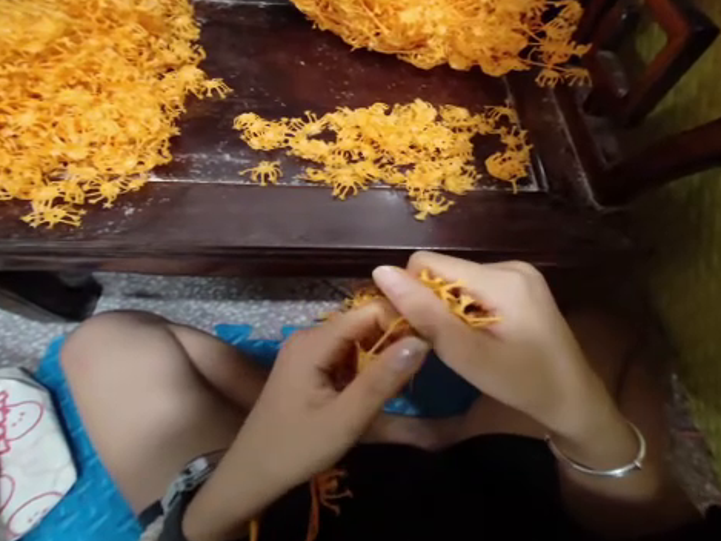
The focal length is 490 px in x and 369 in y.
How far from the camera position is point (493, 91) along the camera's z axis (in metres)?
0.45

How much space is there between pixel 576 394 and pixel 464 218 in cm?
20.4

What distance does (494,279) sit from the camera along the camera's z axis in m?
0.20

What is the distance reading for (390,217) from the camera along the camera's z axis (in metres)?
0.37

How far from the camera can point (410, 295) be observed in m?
0.20

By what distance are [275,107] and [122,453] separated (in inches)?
17.39

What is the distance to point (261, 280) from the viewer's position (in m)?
0.71

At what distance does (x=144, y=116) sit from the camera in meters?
0.37

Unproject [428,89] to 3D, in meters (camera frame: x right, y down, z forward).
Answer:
(0.068, -0.241, 0.453)

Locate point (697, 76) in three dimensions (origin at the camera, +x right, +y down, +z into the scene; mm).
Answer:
(300, -226, 381)

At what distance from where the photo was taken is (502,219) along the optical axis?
1.223ft

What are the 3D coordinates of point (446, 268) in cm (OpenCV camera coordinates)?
(3.7, -0.2, 20.9)

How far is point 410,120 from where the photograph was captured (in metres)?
0.39

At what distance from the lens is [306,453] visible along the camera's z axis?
221 mm

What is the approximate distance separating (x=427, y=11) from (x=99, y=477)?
69.9cm

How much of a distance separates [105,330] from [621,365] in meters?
0.57

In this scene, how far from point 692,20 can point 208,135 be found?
38.0cm
